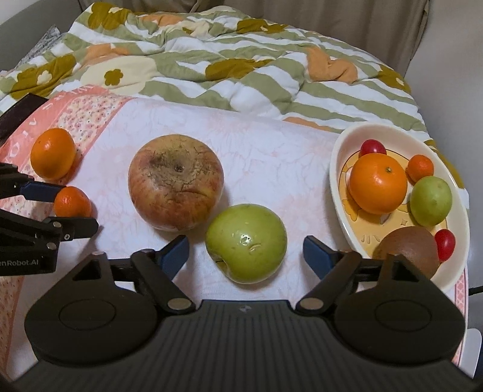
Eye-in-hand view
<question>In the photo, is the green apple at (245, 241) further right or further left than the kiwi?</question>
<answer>left</answer>
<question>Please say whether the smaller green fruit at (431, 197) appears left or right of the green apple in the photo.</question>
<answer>right</answer>
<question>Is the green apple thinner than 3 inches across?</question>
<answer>yes</answer>
